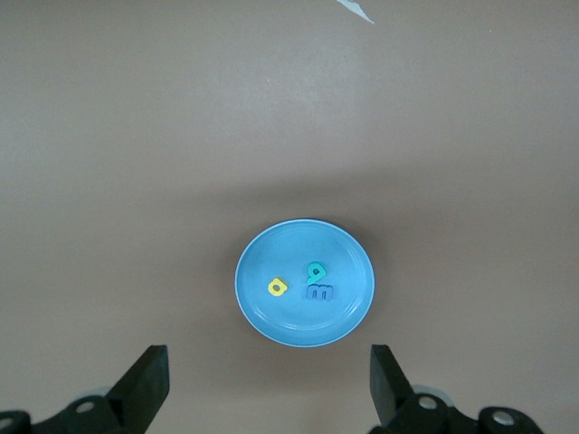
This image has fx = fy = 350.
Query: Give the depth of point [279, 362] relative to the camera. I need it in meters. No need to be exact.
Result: Point [279, 362] sits about 0.55m away.
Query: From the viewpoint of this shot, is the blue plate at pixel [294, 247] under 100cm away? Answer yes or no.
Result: Yes.
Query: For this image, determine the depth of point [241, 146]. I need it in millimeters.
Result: That's 474mm.
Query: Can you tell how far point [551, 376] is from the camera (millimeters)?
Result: Roughly 553mm from the viewpoint.
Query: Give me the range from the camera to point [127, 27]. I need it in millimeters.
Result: Point [127, 27] sits about 439mm away.
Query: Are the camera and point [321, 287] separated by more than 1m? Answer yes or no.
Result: No.
